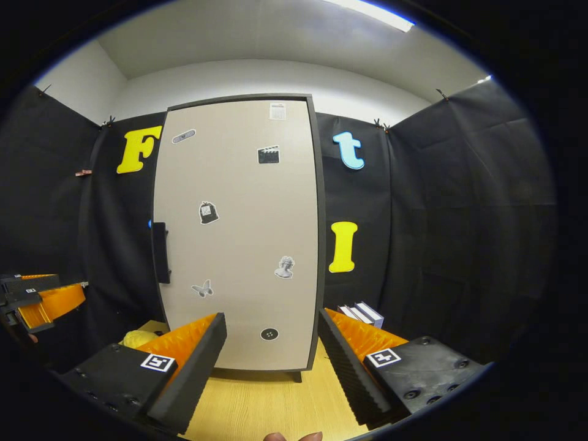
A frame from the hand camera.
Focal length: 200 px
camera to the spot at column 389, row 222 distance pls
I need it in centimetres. Around 97.1 centimetres.
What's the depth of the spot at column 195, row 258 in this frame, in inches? The depth is 14.9 inches.
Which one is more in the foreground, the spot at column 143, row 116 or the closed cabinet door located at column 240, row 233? Looks like the closed cabinet door located at column 240, row 233.
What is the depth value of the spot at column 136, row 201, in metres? It's roughly 0.764 metres from the lens.
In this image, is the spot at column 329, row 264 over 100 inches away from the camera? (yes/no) No.
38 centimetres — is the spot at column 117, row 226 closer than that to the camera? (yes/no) No.
